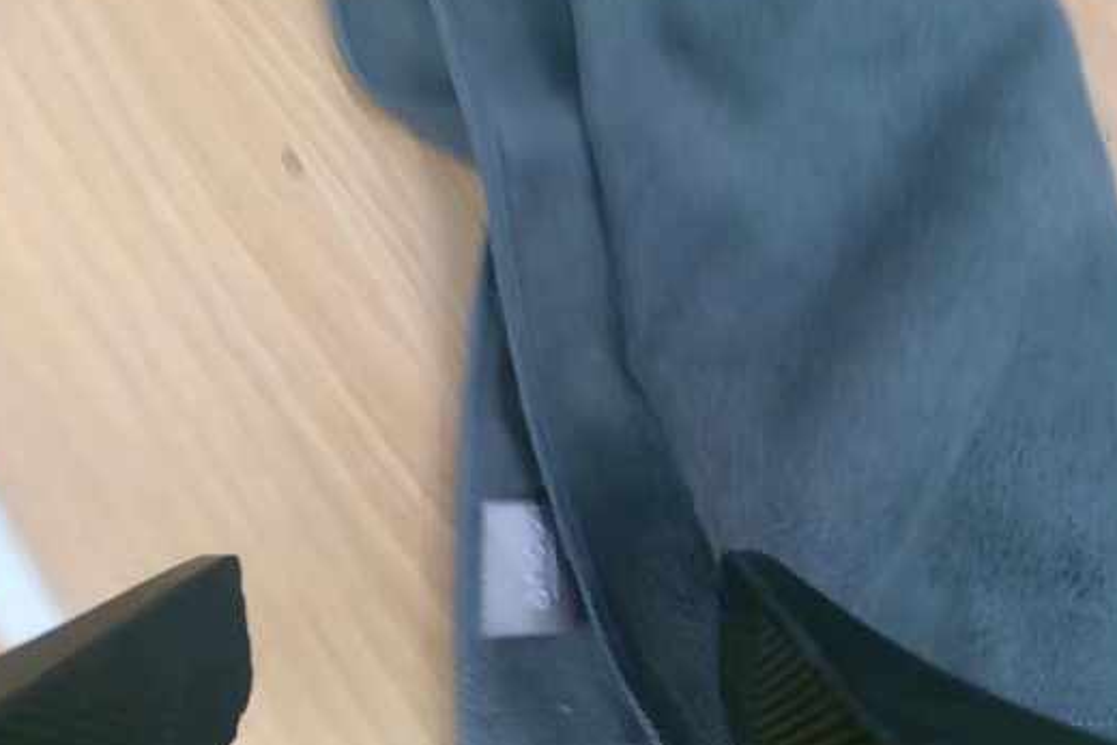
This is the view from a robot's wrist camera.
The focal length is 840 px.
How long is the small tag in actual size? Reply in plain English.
Measured along its longest side, the small tag is about 3.1 cm.
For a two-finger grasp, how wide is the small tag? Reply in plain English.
Measured across, the small tag comes to 2.0 cm.
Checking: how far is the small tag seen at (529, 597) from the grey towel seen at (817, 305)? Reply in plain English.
From the small tag seen at (529, 597) to the grey towel seen at (817, 305) it is 10.4 cm.
